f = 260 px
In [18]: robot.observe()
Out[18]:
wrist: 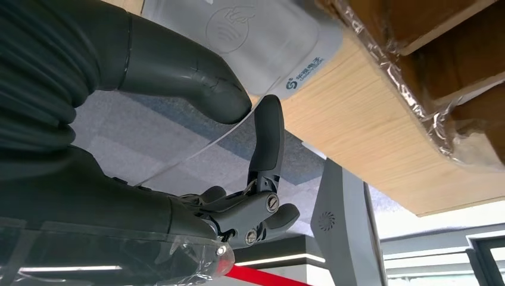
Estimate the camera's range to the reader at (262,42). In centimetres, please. The reader at (262,42) sits about 17.2 centimeters away.
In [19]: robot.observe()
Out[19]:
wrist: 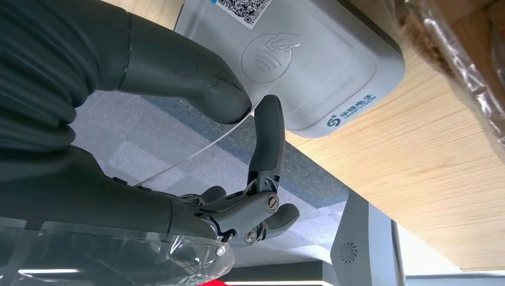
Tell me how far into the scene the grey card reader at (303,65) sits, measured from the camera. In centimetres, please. 14.4 centimeters from the camera.
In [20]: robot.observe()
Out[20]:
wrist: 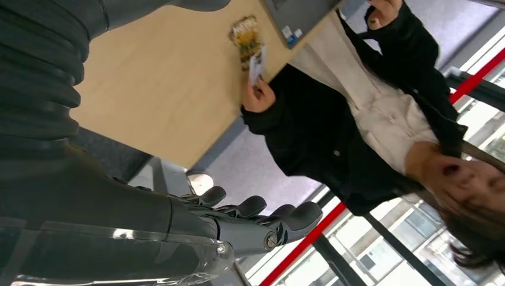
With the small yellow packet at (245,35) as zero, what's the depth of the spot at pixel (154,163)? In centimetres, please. by 110.3 centimeters
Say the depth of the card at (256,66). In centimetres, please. I'd say 57.8 centimeters.
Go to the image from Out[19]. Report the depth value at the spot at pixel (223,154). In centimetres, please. Estimated at 177.6 centimeters.
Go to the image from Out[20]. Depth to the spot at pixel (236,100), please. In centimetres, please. Maybe 63.2 centimeters.
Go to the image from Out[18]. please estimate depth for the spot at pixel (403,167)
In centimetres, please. Its depth is about 34.6 centimeters.
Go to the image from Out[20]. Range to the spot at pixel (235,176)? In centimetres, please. Depth: 238.7 centimeters.
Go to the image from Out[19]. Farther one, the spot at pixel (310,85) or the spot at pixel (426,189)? That would be the spot at pixel (426,189).
